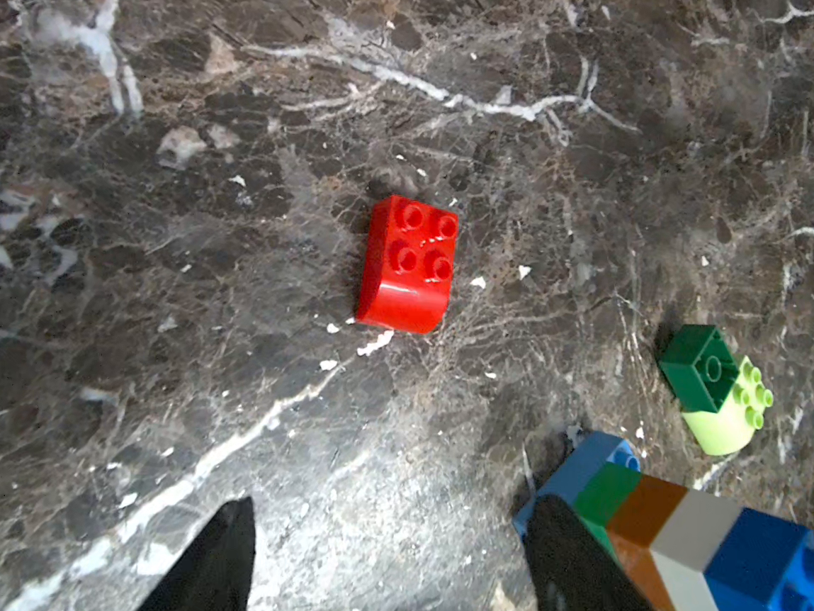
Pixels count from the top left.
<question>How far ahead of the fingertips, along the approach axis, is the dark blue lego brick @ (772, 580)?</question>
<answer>24 mm more.</answer>
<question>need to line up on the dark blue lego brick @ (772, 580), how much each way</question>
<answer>That's 118 mm right and 62 mm down.</answer>
